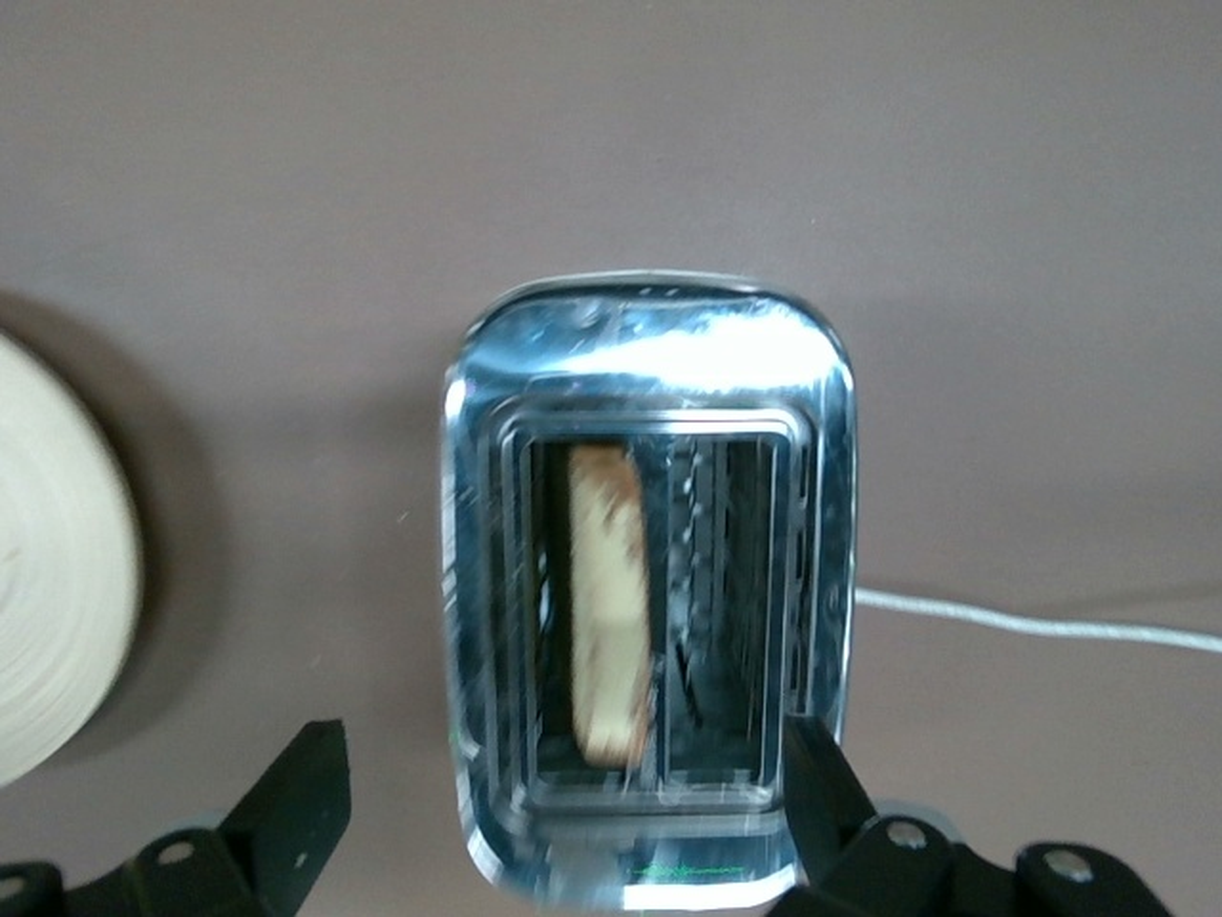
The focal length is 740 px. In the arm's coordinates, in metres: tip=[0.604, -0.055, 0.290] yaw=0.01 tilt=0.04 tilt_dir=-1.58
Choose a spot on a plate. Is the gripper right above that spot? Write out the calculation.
Plate: at (69, 533)
Where the gripper would land: (580, 603)
Gap right in the image ~ -0.299 m
Gap up in the image ~ -0.018 m (as if seen from straight overhead; perspective puts the point's pixel above the landing spot)
Image right, in the arm's axes = (cos(yaw), sin(yaw)) = (cos(0.01), sin(0.01)) = (1.000, 0.010)
Image up, in the arm's axes = (-sin(yaw), cos(yaw)) = (-0.010, 1.000)
Move = gap right * image right + gap up * image up = -0.299 * (1.000, 0.010) + (-0.018) * (-0.010, 1.000) = (-0.299, -0.021) m
Goal = tip + move = (0.604, -0.055) + (-0.299, -0.021) = (0.305, -0.076) m
Length of the move = sqrt((-0.299)**2 + (-0.021)**2) = 0.300 m
Lined up (within 0.02 m)? 0.300 >= 0.02, so no
